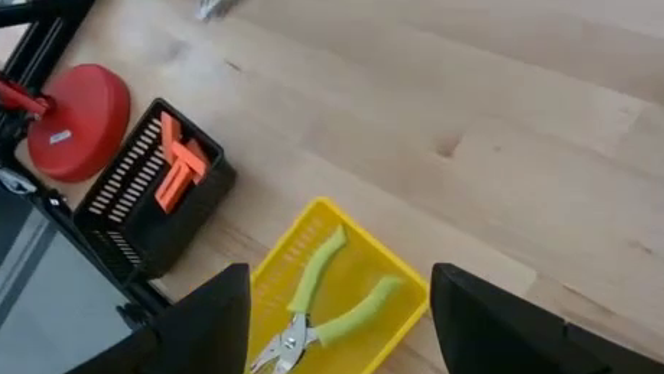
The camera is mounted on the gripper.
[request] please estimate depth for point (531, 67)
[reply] 14.8 inches
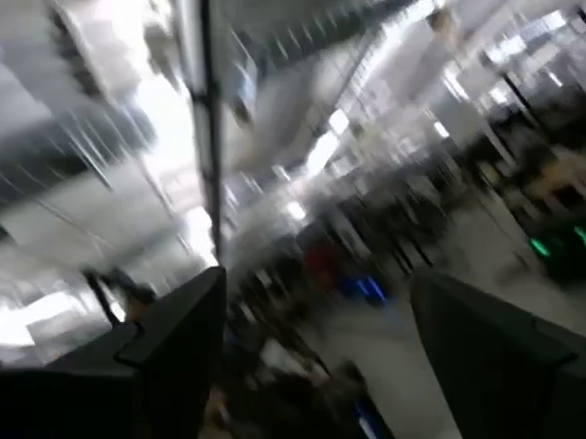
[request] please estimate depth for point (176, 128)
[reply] 107.7 inches
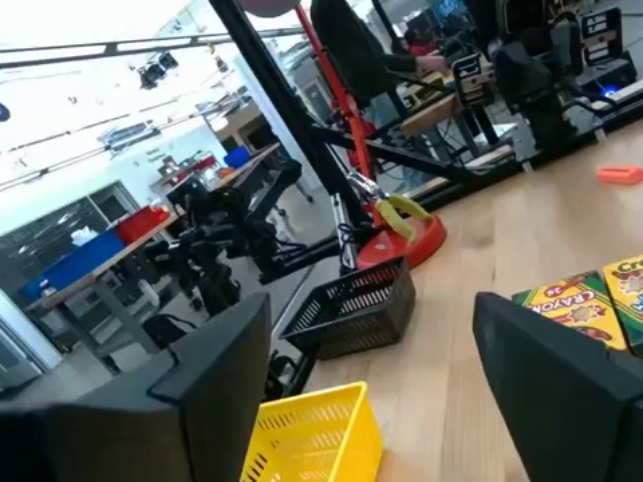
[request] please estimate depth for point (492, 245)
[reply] 21.0 inches
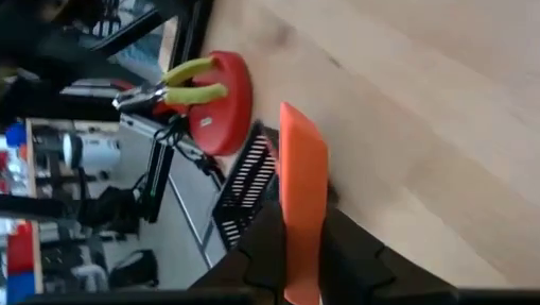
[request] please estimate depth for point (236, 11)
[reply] 18.7 inches
